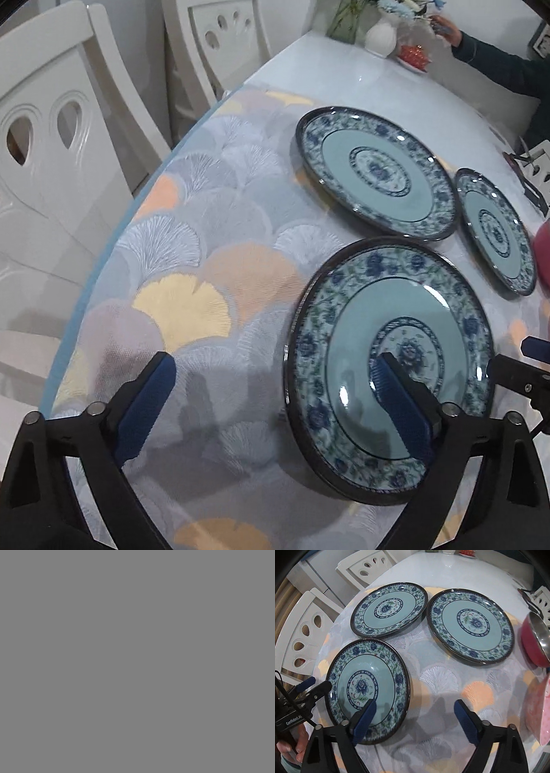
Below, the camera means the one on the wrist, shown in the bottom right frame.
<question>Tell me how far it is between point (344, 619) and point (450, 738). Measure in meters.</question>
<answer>0.325 meters</answer>
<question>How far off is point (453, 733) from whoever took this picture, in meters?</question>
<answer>0.101 meters</answer>
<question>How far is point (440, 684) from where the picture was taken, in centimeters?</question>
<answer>12.6 centimeters</answer>
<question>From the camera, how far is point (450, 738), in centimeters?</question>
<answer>9.9 centimeters</answer>
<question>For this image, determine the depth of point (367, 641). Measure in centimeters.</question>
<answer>16.3 centimeters</answer>
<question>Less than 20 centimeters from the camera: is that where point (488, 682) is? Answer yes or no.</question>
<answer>yes</answer>
